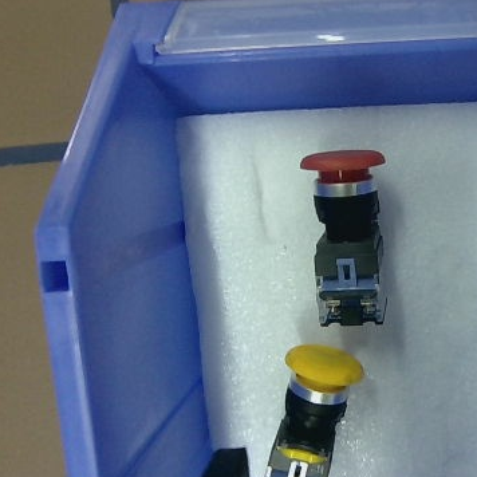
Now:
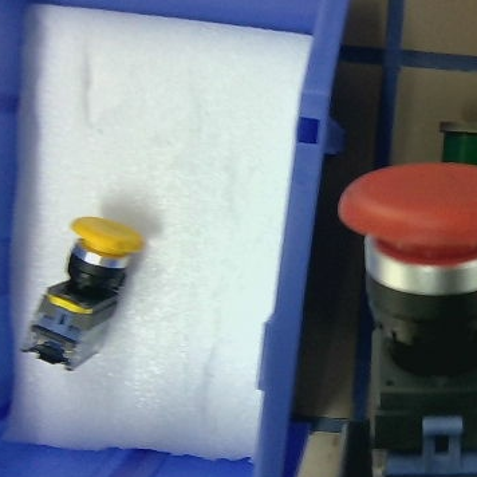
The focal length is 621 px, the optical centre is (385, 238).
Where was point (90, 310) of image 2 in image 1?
[324, 456]
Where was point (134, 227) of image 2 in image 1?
[340, 347]
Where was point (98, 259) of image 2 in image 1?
[324, 397]
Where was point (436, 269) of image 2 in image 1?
out of view
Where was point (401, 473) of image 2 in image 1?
out of view
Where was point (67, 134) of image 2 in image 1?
[248, 258]
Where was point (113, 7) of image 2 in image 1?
[278, 108]
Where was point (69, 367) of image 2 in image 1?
out of view
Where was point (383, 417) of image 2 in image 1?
moved
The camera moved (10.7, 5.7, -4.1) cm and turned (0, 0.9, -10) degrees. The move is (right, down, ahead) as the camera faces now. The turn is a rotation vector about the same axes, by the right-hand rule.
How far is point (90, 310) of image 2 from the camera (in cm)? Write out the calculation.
In image 1: (324, 456)
Lens distortion: small
Without the rotation = (324, 456) rotated by (0, -0.9, 10) degrees = (277, 442)
Disparity in x = 277 - 90 = 187 px
Pixels from centre = 277 - 385 = -108 px
Depth = (focal length · move right - pixels from centre · move ahead) / disparity = (621 · 10.7 - (-108) · (-4.1)) / 187 = (6644.7 - 442.8) / 187 = 6201.9 / 187 = 33.2 cm
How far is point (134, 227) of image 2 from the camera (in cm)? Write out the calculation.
In image 1: (340, 347)
Lens distortion: small
Without the rotation = (340, 347) rotated by (0, -0.9, 10) degrees = (312, 337)
Disparity in x = 312 - 134 = 178 px
Pixels from centre = 312 - 385 = -73 px
Depth = (focal length · move right - pixels from centre · move ahead) / disparity = (621 · 10.7 - (-73) · (-4.1)) / 178 = (6644.7 - 299.3) / 178 = 6345.4 / 178 = 35.6 cm
